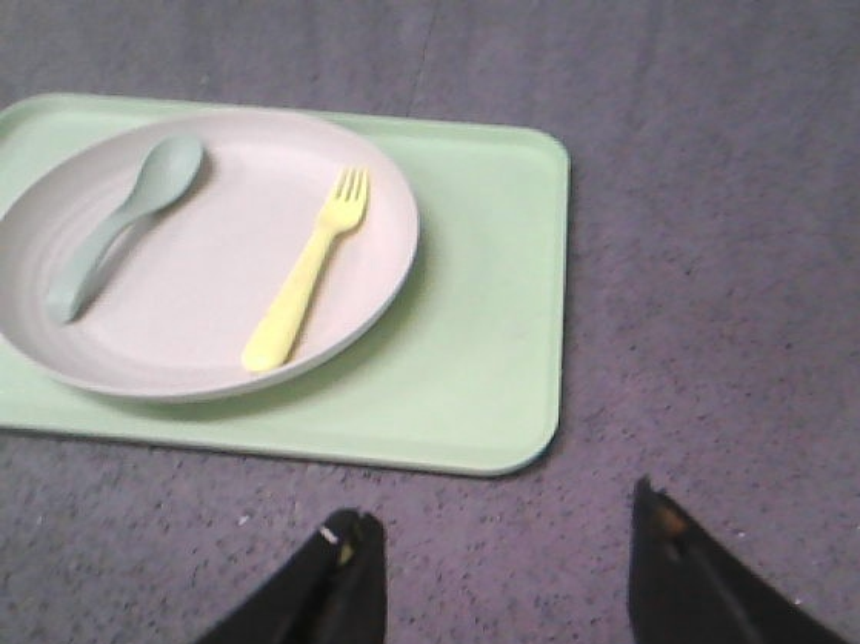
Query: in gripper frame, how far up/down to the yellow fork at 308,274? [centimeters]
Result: 3.5cm down.
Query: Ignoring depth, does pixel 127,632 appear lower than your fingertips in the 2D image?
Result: Yes.
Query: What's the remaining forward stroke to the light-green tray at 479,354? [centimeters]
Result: 26.9cm.
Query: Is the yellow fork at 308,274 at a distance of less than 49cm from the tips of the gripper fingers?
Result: Yes.
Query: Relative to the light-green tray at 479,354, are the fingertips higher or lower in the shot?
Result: Lower.
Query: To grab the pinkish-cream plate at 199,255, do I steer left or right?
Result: Left.
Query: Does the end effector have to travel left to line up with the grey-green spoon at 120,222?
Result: Yes.
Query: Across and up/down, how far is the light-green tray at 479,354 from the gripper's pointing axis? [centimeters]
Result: 0.9cm left; 6.9cm down.
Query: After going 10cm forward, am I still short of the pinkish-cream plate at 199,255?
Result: Yes.
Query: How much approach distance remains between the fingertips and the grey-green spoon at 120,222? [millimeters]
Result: 325mm.
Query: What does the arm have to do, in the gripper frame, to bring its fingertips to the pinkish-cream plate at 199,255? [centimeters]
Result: 16.8cm left; 3.0cm down; 32.3cm forward.
